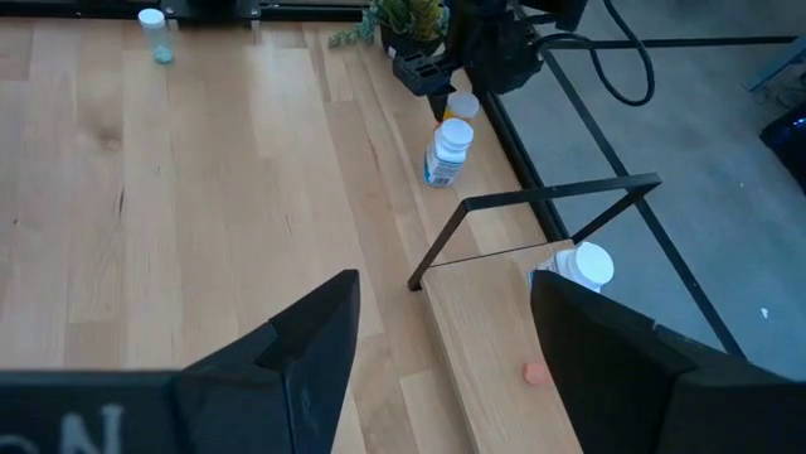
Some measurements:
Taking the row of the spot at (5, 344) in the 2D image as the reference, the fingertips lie above it.
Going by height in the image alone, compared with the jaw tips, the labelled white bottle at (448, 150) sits higher.
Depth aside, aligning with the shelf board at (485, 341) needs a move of 71 mm right and 191 mm down.
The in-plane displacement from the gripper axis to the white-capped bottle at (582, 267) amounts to 152 mm right and 109 mm down.
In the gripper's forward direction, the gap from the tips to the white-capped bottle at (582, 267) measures 233 mm.
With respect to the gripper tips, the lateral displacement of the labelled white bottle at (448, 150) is 43 mm right.
